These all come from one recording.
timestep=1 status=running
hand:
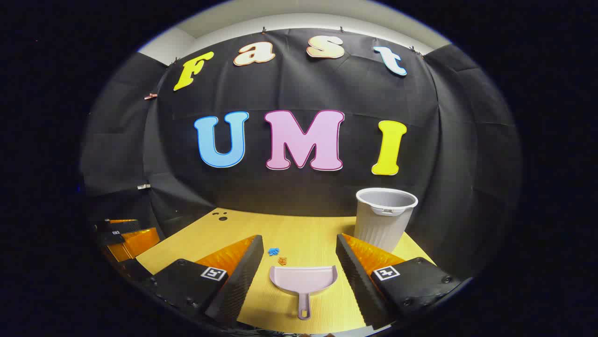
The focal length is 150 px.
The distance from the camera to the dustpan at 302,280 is 13.5 inches.
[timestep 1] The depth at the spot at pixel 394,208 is 13.9 inches.
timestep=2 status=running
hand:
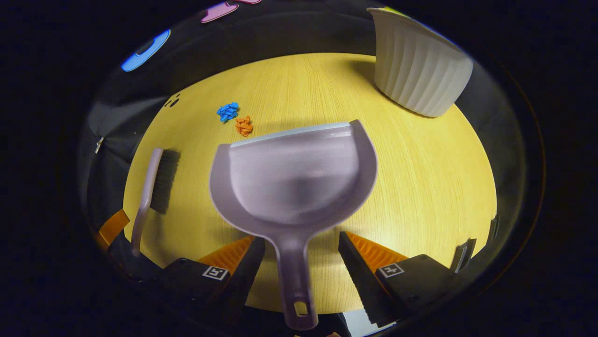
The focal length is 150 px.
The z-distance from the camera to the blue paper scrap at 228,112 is 9.6 inches.
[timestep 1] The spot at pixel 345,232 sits 25.3 inches from the camera.
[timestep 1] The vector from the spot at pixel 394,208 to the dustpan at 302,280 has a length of 14.4 inches.
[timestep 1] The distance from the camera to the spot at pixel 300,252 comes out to 19.9 inches.
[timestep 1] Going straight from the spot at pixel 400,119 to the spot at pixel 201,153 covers 43.1 inches.
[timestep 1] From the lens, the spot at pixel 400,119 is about 24.3 inches away.
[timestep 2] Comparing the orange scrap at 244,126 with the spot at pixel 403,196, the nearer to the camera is the spot at pixel 403,196.
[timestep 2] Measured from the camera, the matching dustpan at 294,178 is 7.2 inches away.
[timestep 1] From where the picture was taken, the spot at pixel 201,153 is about 27.0 inches away.
